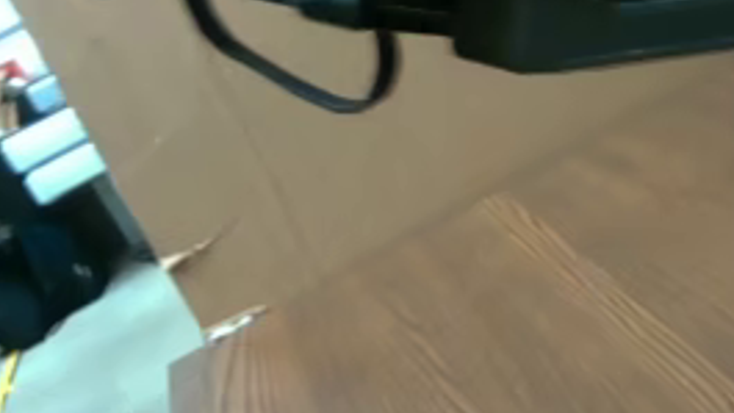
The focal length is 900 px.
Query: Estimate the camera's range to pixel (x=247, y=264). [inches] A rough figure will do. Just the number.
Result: 40
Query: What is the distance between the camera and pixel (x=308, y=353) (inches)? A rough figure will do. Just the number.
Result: 35
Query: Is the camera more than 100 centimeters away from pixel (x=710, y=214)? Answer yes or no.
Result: No
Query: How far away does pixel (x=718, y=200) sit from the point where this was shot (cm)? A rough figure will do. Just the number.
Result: 82
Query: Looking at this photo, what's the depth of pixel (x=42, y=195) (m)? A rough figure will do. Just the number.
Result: 1.46
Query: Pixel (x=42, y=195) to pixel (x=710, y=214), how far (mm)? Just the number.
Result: 1055
